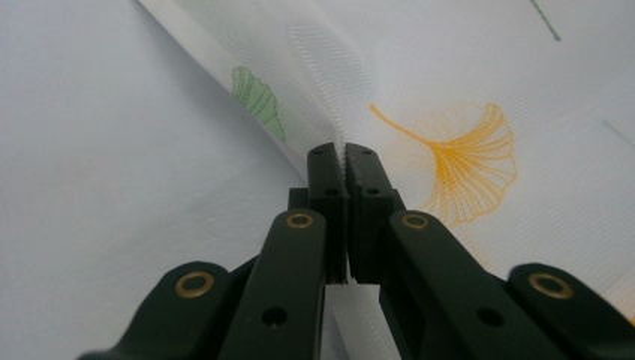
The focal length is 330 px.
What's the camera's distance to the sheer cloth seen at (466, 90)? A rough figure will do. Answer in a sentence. The range from the camera to the sheer cloth seen at (466, 90) is 6 inches.
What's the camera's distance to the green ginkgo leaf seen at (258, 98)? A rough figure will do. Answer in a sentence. The range from the camera to the green ginkgo leaf seen at (258, 98) is 5 inches.
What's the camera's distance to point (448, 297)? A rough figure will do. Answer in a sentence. The range from the camera to point (448, 297) is 2 inches.
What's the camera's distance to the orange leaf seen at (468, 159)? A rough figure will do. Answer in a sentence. The range from the camera to the orange leaf seen at (468, 159) is 5 inches.
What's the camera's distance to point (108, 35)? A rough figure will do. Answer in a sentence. The range from the camera to point (108, 35) is 5 inches.
